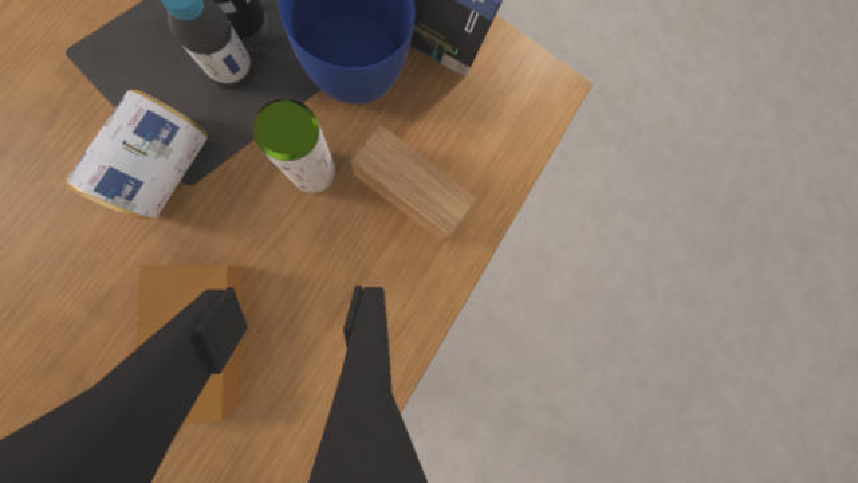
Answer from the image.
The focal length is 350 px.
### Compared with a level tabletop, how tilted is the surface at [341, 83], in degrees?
around 87°

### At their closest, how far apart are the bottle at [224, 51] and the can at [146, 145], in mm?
around 57 millimetres

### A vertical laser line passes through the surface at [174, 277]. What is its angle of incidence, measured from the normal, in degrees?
around 0°

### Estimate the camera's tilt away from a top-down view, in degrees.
around 10°

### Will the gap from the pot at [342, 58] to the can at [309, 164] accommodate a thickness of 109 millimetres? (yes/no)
no

